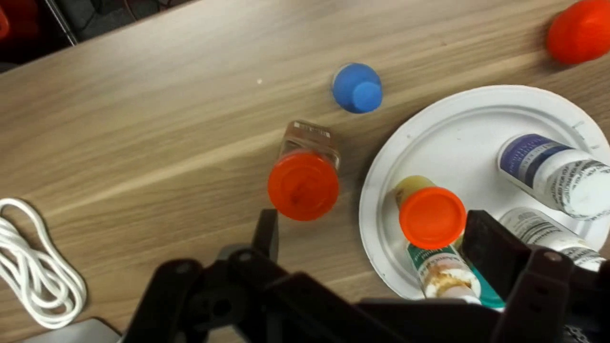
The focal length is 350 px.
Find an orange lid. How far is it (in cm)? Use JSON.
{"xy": [303, 180], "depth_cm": 21.0}
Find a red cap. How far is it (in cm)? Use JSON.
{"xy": [579, 31], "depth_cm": 24.1}
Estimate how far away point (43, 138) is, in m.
0.32
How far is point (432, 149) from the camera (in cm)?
31.0
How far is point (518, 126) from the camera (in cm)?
29.8
